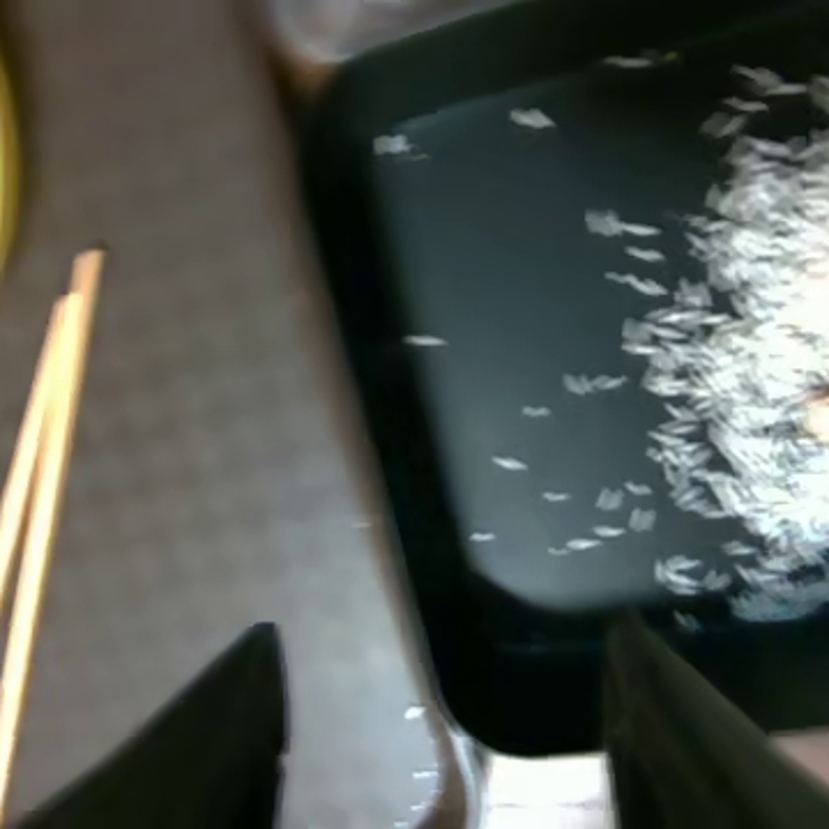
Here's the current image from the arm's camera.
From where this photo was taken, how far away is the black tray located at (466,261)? Roughly 21.6 cm from the viewpoint.
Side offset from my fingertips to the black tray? That's 0.9 cm right.
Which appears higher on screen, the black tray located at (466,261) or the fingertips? In the picture, the black tray located at (466,261) appears higher than the fingertips.
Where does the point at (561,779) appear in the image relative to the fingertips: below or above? The point at (561,779) appears below the fingertips in the image.
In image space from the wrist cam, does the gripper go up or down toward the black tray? Should be up.
